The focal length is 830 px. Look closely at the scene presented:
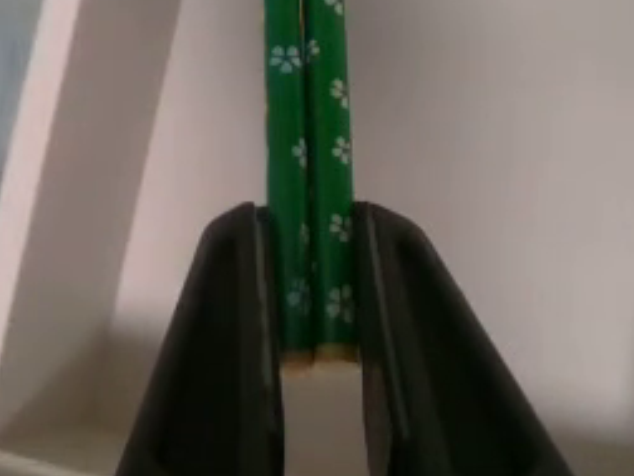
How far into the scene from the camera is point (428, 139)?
1.656ft

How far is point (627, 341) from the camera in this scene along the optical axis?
1.545ft

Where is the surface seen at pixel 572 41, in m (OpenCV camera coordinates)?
(0.151, -0.117, 0.509)

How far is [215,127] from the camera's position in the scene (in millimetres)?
501

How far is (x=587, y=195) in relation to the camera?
19.32 inches

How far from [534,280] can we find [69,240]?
260 mm

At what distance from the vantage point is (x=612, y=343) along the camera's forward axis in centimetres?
47.1

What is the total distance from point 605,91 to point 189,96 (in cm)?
24.7

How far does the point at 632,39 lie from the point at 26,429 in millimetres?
408

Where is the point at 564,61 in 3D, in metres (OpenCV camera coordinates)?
(0.146, -0.105, 0.507)

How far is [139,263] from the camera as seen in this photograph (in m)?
0.492

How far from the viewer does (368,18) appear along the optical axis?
0.520 meters

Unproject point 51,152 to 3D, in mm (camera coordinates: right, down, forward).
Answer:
(-126, -40, 382)

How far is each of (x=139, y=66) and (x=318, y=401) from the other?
215mm

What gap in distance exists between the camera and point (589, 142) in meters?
0.497

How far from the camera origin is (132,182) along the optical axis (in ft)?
1.584
